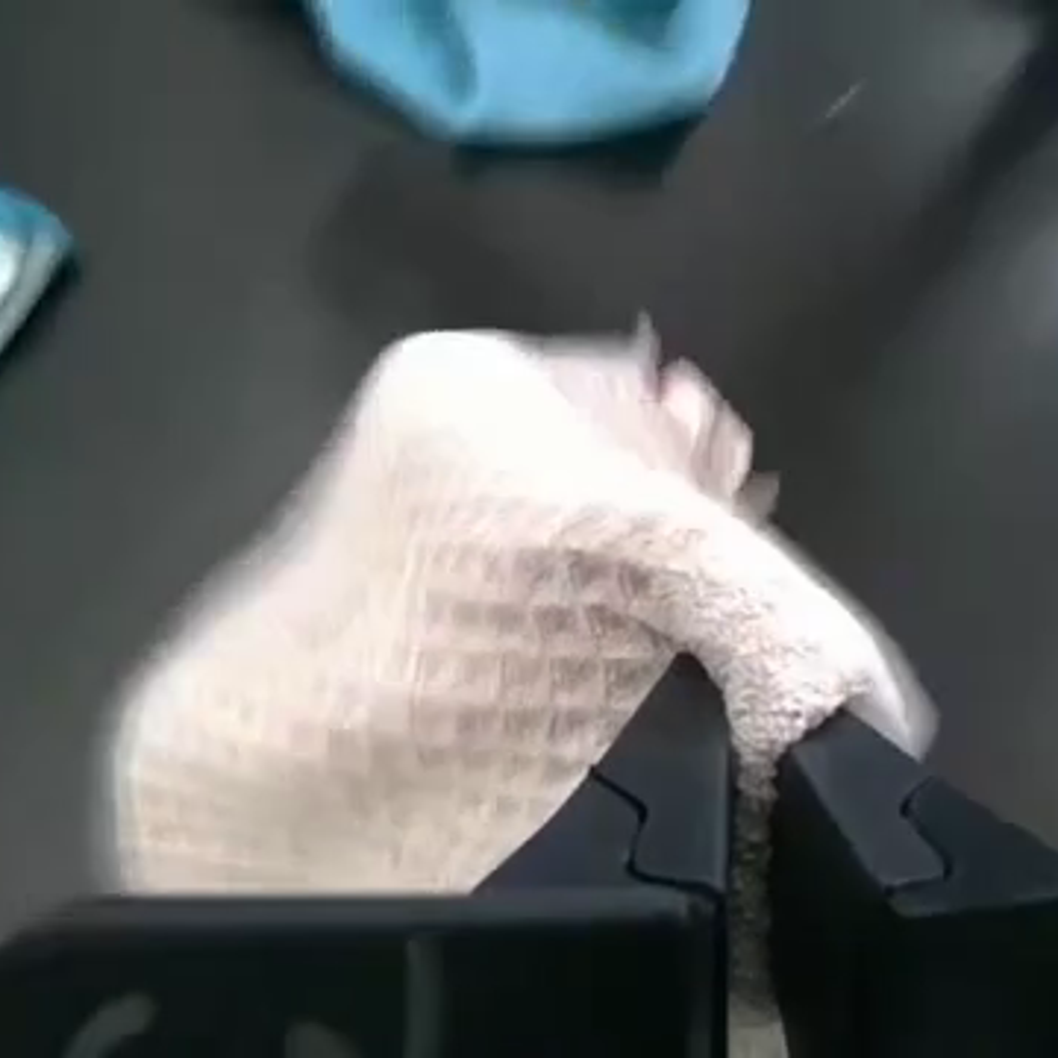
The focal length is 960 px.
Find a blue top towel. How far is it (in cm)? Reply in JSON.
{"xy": [509, 72], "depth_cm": 31.0}
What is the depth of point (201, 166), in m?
0.270
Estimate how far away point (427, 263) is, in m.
0.285
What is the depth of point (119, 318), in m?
0.244
